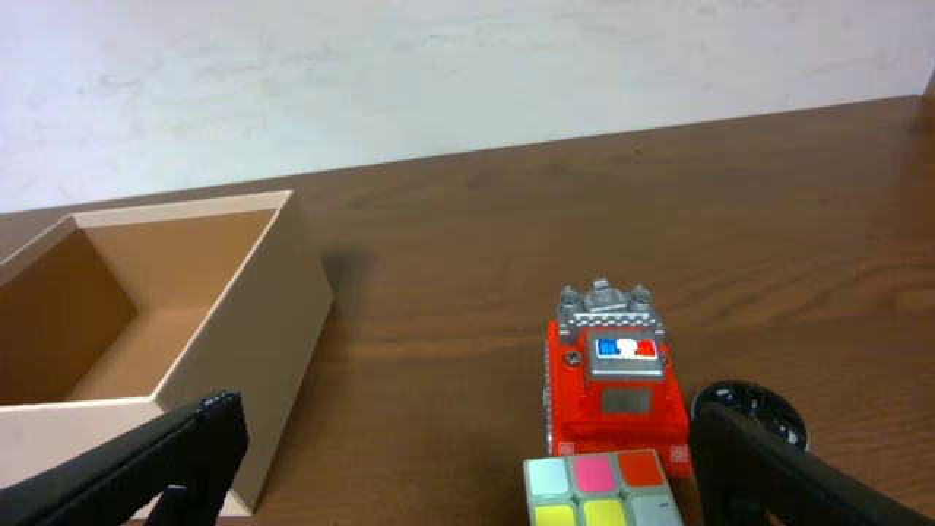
> How far forward of the tool tip is the red toy seen at (x=615, y=406), along the tool axis?
[A] 17 centimetres [B] 6 centimetres [C] 10 centimetres [D] 3 centimetres
C
> What lateral offset separates the red toy seen at (x=615, y=406) from the gripper's fingertips?
[A] right: 7 centimetres [B] left: 7 centimetres
A
